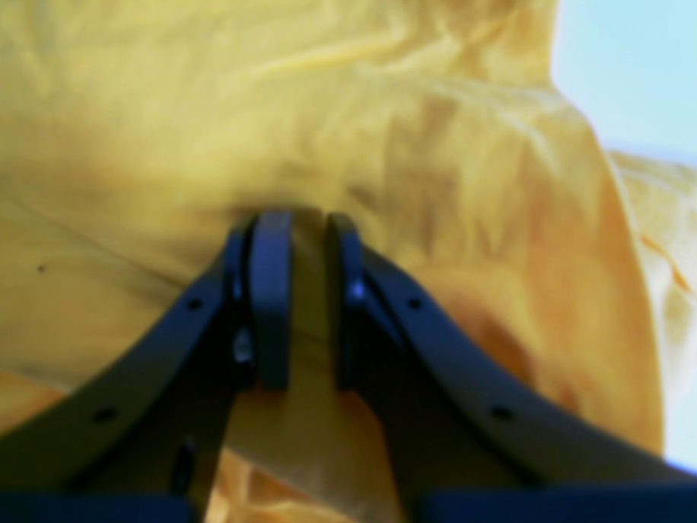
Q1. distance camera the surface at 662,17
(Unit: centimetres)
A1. 13.0 cm

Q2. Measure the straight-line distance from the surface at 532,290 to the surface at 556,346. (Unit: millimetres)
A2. 15 mm

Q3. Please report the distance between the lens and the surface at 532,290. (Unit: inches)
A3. 4.5 in

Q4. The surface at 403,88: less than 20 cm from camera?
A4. yes

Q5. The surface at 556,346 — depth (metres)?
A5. 0.113 m

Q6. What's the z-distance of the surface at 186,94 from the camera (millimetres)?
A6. 112 mm

